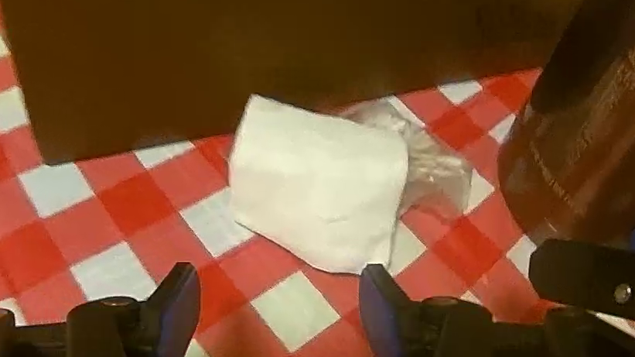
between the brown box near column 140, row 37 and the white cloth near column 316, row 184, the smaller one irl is the white cloth.
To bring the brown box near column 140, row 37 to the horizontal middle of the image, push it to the right.
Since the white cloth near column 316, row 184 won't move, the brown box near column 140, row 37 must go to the right in the image to meet it.
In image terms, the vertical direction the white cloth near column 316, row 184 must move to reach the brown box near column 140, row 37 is up.
